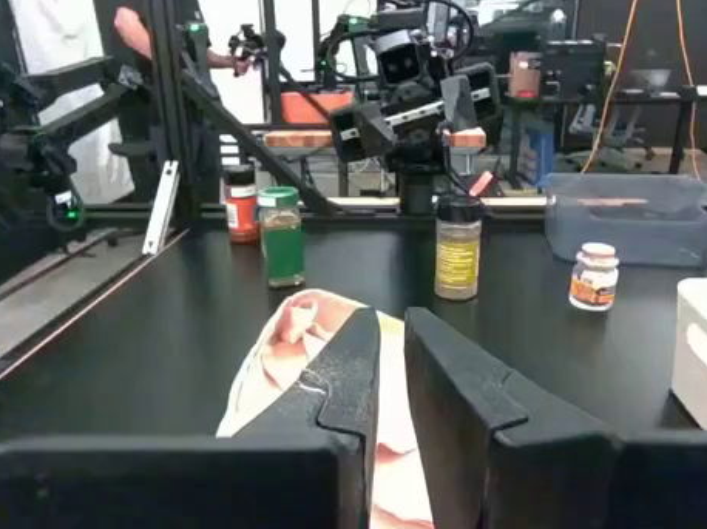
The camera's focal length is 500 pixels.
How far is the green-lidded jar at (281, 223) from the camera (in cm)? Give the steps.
Real size ≈ 11.3 cm
Opposite edges: (277, 186), (288, 286)
Size in the image = √((288 - 277)² + (286 - 186)²) = 101 px
Depth = focal length × real size / size in the image = 500 × 11.3 / 101 = 55.9 cm
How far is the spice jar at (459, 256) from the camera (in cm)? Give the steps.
Real size ≈ 10.8 cm
Opposite edges: (458, 300), (461, 196)
Size in the image = √((461 - 458)² + (300 - 196)²) = 104 px
Depth = focal length × real size / size in the image = 500 × 10.8 / 104 = 51.9 cm
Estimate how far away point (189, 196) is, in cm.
78.0
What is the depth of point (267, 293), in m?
0.562
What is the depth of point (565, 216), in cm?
61.3
